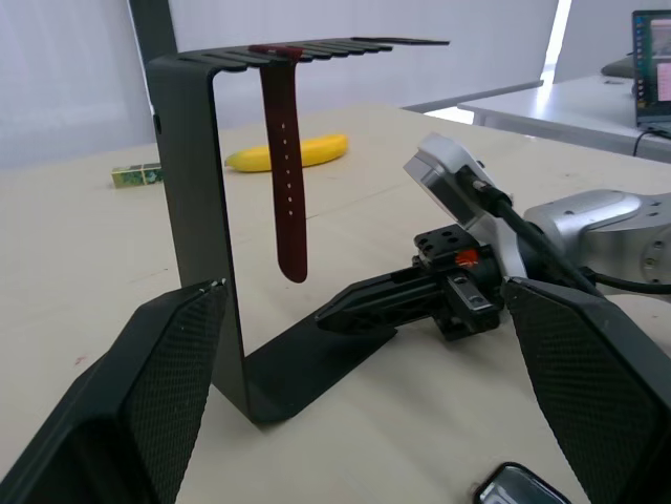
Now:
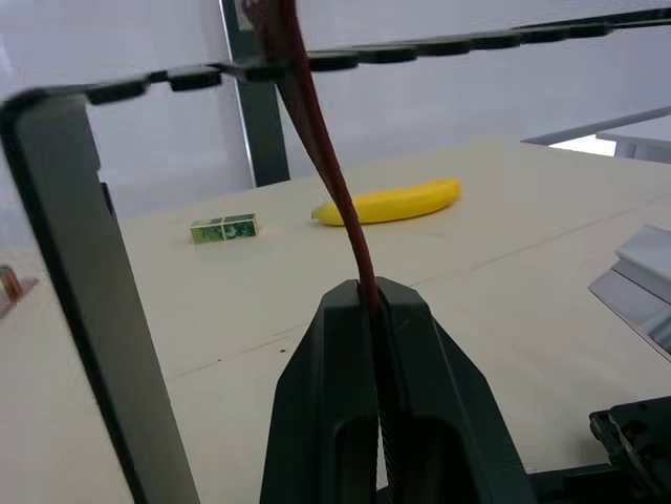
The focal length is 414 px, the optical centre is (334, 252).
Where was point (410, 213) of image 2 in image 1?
[309, 162]
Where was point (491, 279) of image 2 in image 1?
[372, 207]
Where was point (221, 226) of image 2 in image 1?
[142, 171]
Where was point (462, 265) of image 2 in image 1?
[352, 198]
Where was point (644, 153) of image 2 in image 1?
[494, 123]
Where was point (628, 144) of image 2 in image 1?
[481, 115]
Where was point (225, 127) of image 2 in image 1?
[125, 80]
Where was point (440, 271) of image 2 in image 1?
[335, 203]
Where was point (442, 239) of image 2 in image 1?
[336, 182]
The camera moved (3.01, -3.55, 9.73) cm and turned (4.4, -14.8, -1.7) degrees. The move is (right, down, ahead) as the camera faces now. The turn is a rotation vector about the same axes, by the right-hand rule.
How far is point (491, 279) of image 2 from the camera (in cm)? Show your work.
In image 1: (372, 207)
Lens distortion: small
Without the rotation = (372, 207) rotated by (-4.4, 14.8, 1.7) degrees = (485, 240)
Parallax in y = 240 - 279 = -39 px
Pixels from centre = 240 - 252 = -12 px
Depth = (focal length × move down - pixels from centre × move ahead) / parallax = (414 × (-3.55) - (-12) × 9.73) / (-39) = (-1469.7 - (-116.76)) / (-39) = -1352.94 / (-39) = 34.7 cm
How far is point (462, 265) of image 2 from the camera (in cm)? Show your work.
In image 1: (352, 198)
Lens distortion: small
Without the rotation = (352, 198) rotated by (-4.4, 14.8, 1.7) degrees = (464, 231)
Parallax in y = 231 - 265 = -34 px
Pixels from centre = 231 - 252 = -21 px
Depth = (focal length × move down - pixels from centre × move ahead) / parallax = (414 × (-3.55) - (-21) × 9.73) / (-34) = (-1469.7 - (-204.33)) / (-34) = -1265.37 / (-34) = 37.2 cm
